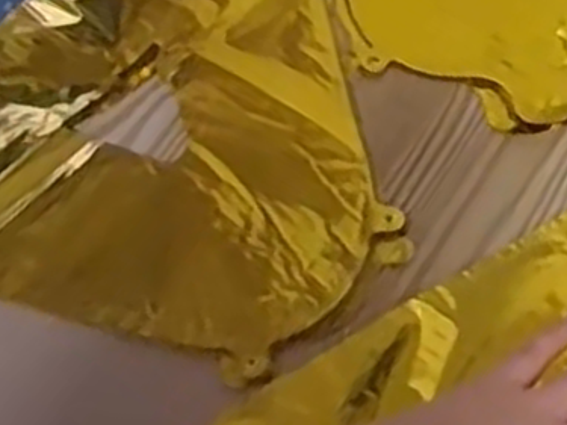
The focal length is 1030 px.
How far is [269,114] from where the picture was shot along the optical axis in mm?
600

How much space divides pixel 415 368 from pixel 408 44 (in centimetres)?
19.8

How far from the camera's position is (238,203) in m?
0.576

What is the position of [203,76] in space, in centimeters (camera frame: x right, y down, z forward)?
(-4.8, -8.2, 61.7)

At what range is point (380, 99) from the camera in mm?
602

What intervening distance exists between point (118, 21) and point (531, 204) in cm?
27.9

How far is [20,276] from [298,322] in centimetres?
15.8

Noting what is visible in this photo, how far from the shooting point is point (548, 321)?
53.3 centimetres

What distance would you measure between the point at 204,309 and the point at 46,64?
0.655 ft

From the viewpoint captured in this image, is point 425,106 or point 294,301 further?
point 425,106

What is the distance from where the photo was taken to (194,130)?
0.605m

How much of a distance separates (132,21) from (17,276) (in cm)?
17.2

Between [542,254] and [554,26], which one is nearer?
[542,254]

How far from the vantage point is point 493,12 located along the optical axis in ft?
2.027

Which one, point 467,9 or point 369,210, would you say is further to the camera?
point 467,9

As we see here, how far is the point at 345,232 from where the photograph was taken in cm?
55.9

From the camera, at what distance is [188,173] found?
59.3 cm

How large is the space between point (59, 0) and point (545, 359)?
1.202 feet

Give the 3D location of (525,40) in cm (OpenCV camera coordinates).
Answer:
(14.5, -10.3, 60.7)

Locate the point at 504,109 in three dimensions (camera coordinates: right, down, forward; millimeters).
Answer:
(127, -59, 586)

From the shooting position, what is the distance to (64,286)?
0.567m
